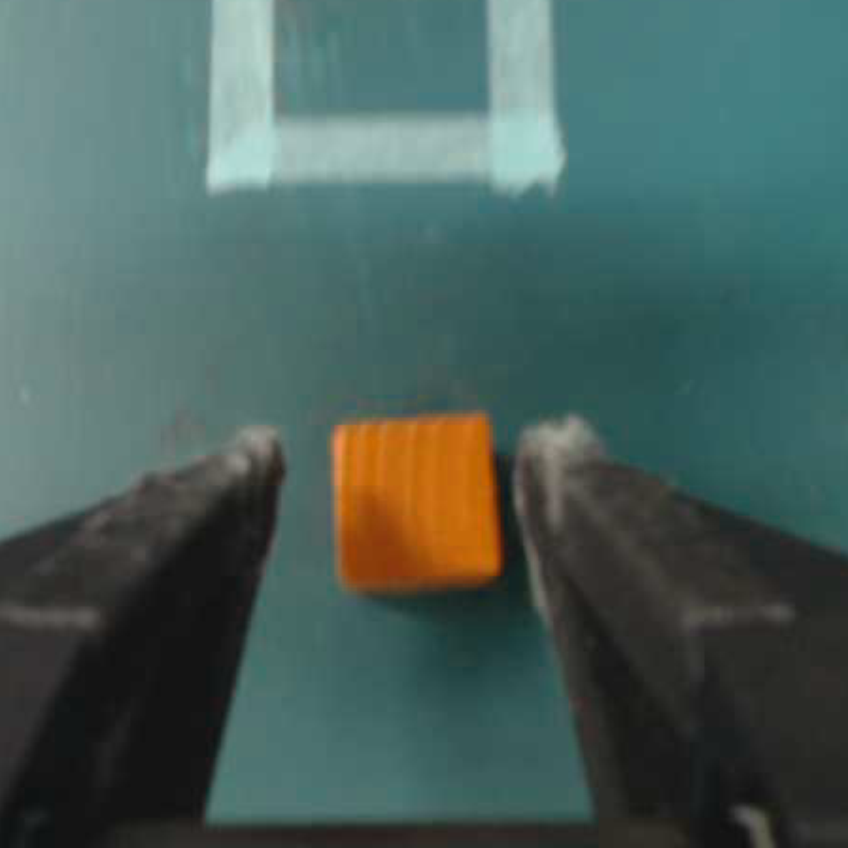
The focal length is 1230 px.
Wider than 15 mm? I mean the block.
(A) No (B) Yes
(B)
